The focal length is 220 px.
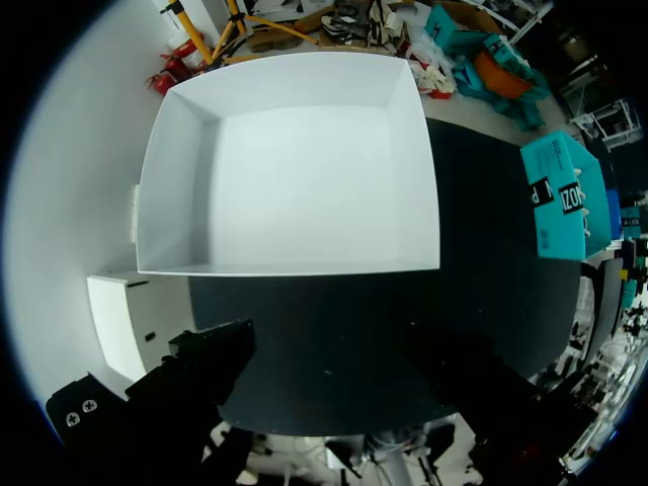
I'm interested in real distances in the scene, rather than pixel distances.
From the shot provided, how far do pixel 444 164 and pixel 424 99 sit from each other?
120.9 centimetres

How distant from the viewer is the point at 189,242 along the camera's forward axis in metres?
0.33

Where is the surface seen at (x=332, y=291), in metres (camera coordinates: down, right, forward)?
(0.069, 0.005, 0.344)

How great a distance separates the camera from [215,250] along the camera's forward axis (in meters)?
0.34

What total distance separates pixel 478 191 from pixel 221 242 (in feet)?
1.63

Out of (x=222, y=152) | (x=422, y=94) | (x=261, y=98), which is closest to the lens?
(x=261, y=98)

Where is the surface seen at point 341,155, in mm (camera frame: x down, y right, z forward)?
(-157, 20, 337)

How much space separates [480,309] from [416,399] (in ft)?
0.77

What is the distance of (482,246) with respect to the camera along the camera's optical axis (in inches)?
13.62

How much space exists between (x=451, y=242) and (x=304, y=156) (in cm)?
30.0

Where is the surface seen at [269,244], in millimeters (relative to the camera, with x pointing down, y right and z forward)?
(-6, -97, 339)

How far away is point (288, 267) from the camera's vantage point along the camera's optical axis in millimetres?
289

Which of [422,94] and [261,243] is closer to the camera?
[261,243]

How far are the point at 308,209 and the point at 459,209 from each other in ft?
0.91

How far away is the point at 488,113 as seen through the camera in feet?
3.58

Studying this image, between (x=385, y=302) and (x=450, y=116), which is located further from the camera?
(x=450, y=116)

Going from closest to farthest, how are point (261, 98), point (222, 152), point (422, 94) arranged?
point (261, 98), point (222, 152), point (422, 94)

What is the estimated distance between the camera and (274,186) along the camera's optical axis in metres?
0.34

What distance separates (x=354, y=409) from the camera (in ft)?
1.14

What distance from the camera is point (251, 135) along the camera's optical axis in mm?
334

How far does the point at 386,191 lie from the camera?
0.34 metres

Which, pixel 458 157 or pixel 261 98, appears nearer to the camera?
pixel 261 98

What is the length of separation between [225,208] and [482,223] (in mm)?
486
